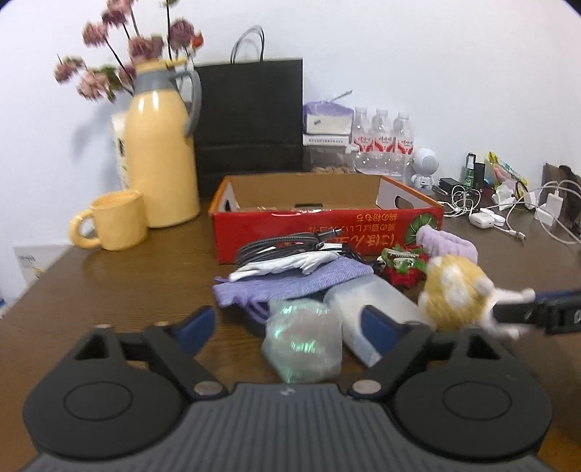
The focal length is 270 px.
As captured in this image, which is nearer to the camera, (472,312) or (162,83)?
(472,312)

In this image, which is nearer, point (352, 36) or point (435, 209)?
point (435, 209)

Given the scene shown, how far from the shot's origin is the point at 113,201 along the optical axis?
402 mm

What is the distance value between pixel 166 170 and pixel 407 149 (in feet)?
1.969

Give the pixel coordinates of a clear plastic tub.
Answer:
[377,301]

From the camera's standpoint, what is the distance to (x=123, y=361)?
0.221ft

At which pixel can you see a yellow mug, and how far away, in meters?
(116, 224), 0.366 meters

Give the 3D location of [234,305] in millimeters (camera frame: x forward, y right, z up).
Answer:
(270, -56, -64)

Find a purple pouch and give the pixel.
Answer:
[290, 283]

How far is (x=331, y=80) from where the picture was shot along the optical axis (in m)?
0.612

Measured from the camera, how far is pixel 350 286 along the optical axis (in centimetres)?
23.2

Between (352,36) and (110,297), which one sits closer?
(110,297)

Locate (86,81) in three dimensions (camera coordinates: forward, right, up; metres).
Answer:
(0.359, -0.410, 0.327)

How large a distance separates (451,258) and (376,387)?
16.0cm

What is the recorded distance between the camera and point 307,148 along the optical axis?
1.912 ft

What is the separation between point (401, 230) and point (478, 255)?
0.158m

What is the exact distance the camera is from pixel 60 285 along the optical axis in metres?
0.284

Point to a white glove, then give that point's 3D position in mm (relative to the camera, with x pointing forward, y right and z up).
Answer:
(287, 264), at (245, -2, -20)

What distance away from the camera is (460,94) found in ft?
2.068

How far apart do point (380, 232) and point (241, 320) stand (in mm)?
218

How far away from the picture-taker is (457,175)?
0.748 m

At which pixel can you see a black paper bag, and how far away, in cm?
(250, 119), 55.2 cm

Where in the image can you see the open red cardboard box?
(278, 221)
